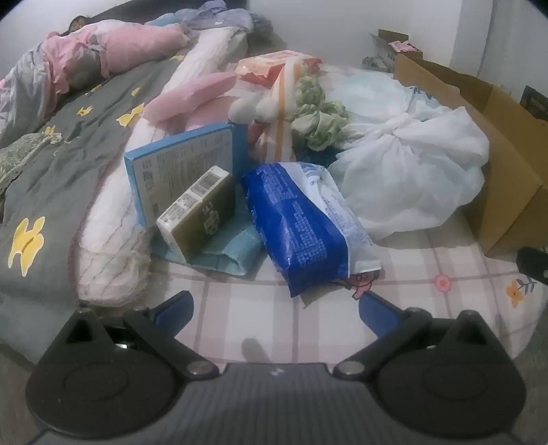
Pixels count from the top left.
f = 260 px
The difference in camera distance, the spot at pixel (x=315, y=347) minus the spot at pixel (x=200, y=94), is -6.0 cm.
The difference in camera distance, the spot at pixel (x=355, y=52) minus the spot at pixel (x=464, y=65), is 51.5 cm.
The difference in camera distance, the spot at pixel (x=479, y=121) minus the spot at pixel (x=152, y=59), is -45.5 cm.
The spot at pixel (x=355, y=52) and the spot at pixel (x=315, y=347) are 213.2 cm apart.
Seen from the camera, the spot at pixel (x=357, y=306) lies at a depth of 20.0 cm.
